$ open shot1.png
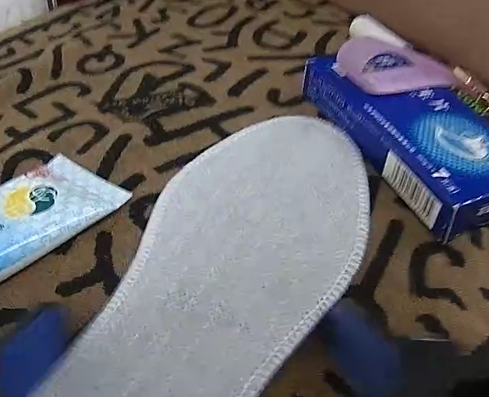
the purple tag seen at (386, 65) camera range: 22 centimeters.
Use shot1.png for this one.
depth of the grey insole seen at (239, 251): 15 centimeters.
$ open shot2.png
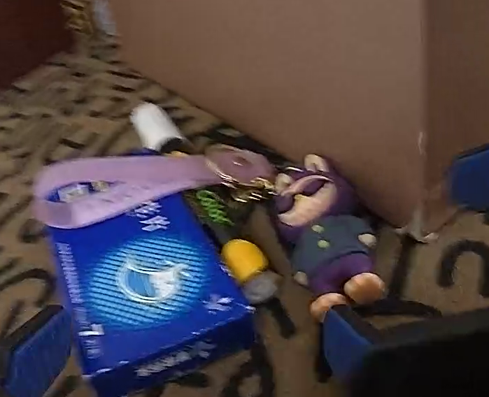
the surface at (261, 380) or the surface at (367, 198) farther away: The surface at (367, 198).
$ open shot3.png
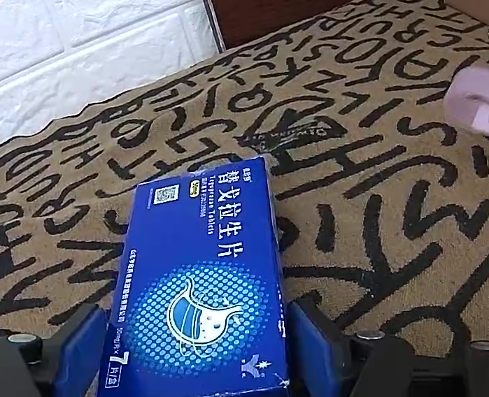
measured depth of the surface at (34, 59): 36 centimeters.
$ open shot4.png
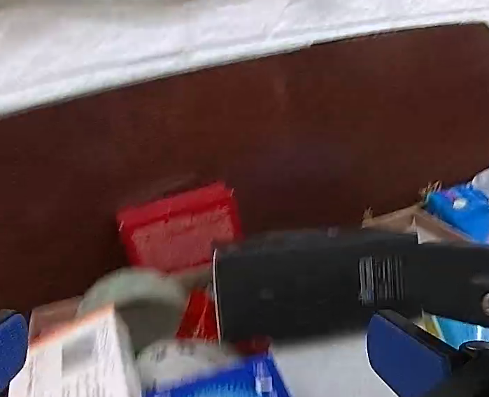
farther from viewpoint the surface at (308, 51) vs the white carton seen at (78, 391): The surface at (308, 51).
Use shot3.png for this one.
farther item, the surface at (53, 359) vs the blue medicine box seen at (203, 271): The blue medicine box seen at (203, 271).
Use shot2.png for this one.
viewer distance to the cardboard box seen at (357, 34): 16 centimeters.
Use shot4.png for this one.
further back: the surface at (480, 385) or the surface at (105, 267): The surface at (105, 267).
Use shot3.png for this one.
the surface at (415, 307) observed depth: 14 centimeters.
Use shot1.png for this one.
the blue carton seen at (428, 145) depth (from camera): 18 centimeters.
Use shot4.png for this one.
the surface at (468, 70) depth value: 67 centimeters.
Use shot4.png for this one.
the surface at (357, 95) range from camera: 57 centimeters.
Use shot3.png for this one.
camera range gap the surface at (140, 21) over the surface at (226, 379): 27 centimeters.
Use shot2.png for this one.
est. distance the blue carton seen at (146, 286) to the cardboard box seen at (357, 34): 10 centimeters.
